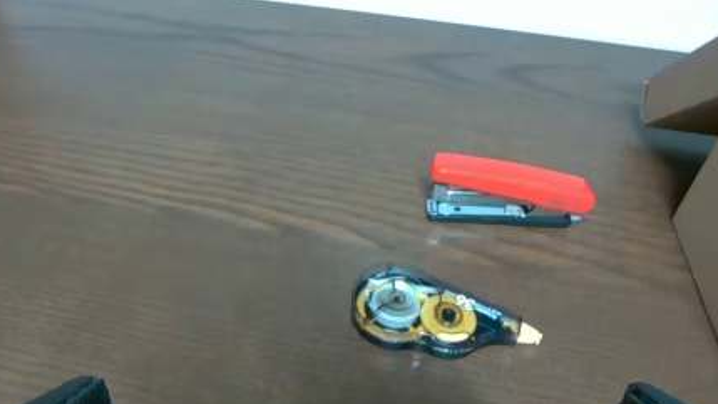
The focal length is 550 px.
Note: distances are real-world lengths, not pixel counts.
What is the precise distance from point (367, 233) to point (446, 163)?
0.210ft

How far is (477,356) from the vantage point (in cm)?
27.2

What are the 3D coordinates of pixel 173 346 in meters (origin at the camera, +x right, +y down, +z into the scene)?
(-0.092, 0.072, 0.268)

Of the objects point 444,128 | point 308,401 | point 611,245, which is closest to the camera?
point 308,401

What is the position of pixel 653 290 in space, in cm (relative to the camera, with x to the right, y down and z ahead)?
(17.1, 5.1, 31.1)

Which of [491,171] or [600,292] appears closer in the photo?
[600,292]

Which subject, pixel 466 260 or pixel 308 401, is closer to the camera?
pixel 308 401

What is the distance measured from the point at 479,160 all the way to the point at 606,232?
96mm

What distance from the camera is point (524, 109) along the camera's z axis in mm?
458

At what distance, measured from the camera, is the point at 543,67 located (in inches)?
20.45

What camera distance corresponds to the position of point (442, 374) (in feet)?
0.864

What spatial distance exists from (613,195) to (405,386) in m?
0.216

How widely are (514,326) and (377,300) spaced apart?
7.1cm

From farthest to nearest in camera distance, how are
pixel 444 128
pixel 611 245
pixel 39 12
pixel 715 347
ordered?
pixel 39 12
pixel 444 128
pixel 611 245
pixel 715 347

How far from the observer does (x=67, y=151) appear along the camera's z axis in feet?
1.258

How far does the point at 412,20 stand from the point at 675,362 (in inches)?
16.89

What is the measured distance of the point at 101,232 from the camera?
0.325 metres

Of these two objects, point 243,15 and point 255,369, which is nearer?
point 255,369

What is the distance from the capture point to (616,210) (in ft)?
1.195

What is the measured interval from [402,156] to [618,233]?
0.505 ft

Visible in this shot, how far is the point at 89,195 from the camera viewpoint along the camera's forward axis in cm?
34.9

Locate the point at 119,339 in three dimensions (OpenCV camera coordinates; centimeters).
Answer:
(-12.0, 6.9, 27.0)

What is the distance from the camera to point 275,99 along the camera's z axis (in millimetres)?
449
